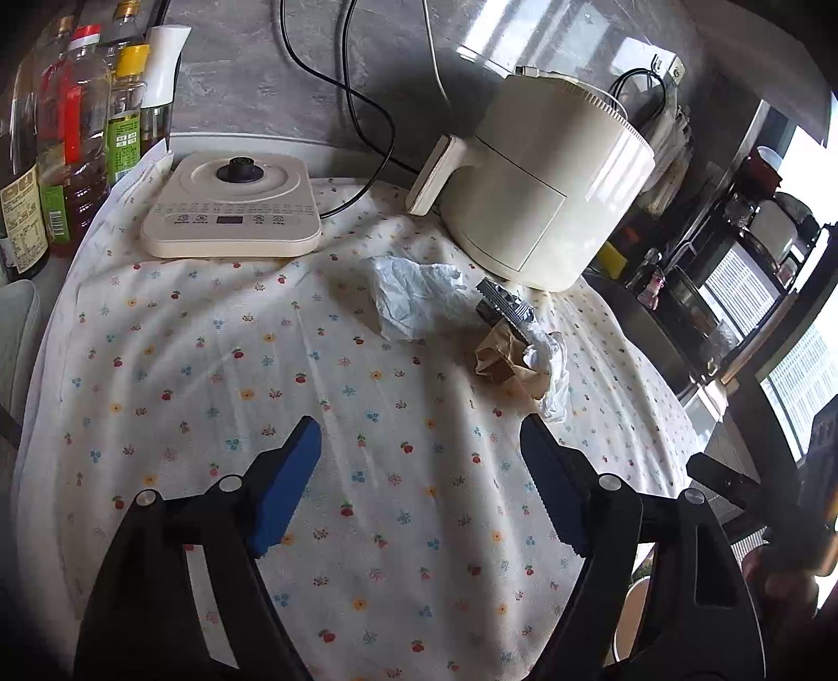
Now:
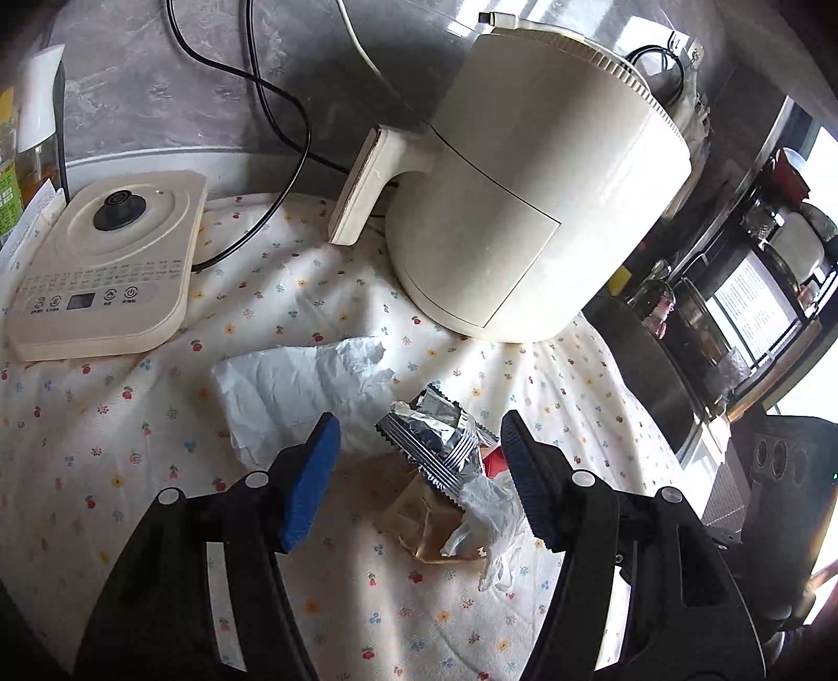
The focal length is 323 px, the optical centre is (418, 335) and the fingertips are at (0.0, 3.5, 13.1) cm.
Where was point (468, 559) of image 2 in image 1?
[537, 373]
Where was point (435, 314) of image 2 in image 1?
[484, 262]
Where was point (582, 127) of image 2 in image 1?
[575, 141]
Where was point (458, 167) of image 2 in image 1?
[497, 163]
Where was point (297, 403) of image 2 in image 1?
[418, 287]
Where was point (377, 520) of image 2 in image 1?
[470, 367]
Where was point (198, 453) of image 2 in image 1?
[340, 322]
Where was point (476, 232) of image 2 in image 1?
[511, 206]
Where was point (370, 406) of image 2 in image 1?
[457, 300]
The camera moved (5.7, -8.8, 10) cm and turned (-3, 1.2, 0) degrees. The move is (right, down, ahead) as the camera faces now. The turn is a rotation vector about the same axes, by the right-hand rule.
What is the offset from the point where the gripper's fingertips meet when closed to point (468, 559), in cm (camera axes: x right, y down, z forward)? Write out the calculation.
Match in image 1: (537, 373)
Lens distortion: too large to triangulate
Estimated depth: about 12.1 cm
Right of the camera: about 2.3 cm
Down from the camera: about 10.3 cm
Offset = (right, down, depth) - fingertips = (2.3, 10.3, 12.1) - (0.0, 3.5, 13.1) = (2.3, 6.8, -1.0) cm
Is that point where the fingertips would close? no
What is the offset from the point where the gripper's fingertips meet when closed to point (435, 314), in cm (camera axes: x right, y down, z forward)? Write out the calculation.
Match in image 1: (484, 262)
Lens distortion: small
Without the rotation = (484, 262) rotated by (3, -1.2, 0) degrees = (478, 244)
Shift in y = 244 - 314 = -70 px
Pixels from centre = 244 - 335 = -91 px
Depth = (focal length * move down - pixels from centre * move ahead) / shift = (323 * (-8.8) - (-91) * 10) / (-70) = (-2842.4 - (-910)) / (-70) = -1932.4 / (-70) = 27.6 cm
Right of the camera = (x - centre x) * depth / focal length = (435 - 418) * 27.6 / 323 = 1.5 cm
Down from the camera = (y - centre y) * depth / focal length = (314 - 335) * 27.6 / 323 = -1.8 cm
Offset = (right, down, depth) - fingertips = (1.5, -1.8, 27.6) - (0.0, 3.5, 13.1) = (1.5, -5.3, 14.5) cm
Is that point where the fingertips would close? no
